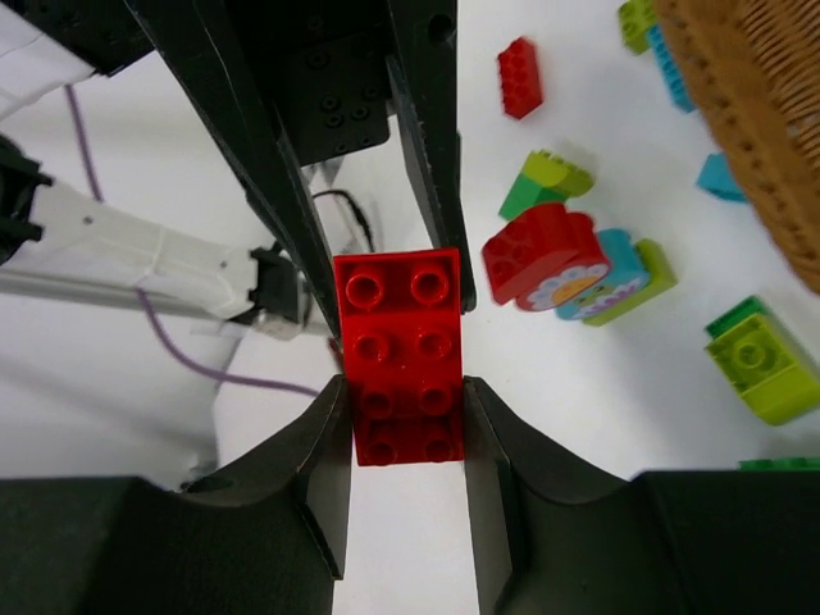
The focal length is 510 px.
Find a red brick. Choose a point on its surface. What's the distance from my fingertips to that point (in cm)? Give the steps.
Where the fingertips would meet: at (409, 387), depth ≈ 14.9 cm
Red brick: at (399, 355), depth ≈ 13.2 cm
Forward = object depth - fingertip depth = 13.2 - 14.9 = -1.7 cm
Right of the fingertips ≈ -0.2 cm
Down from the fingertips ≈ -1.1 cm
Distance = √(forward² + right² + down²) = √((-1.7)² + (-0.2)² + (-1.1)²) = 2.0 cm
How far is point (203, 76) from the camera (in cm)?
12.7
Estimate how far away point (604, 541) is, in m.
0.047
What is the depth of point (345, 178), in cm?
73.9
